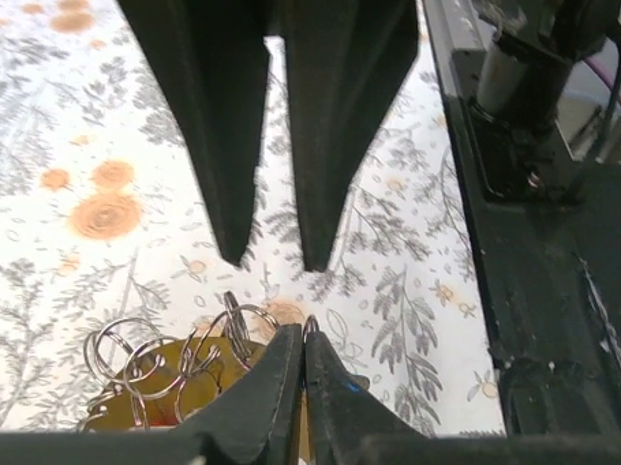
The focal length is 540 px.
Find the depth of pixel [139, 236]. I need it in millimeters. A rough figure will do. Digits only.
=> 335
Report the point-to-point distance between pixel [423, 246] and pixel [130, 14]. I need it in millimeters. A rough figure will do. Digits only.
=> 245
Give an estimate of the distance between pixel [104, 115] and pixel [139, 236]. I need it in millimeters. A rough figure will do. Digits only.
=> 141
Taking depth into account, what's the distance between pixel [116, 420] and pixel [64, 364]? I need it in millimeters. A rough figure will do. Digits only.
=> 107
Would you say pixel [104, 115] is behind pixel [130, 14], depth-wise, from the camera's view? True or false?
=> true
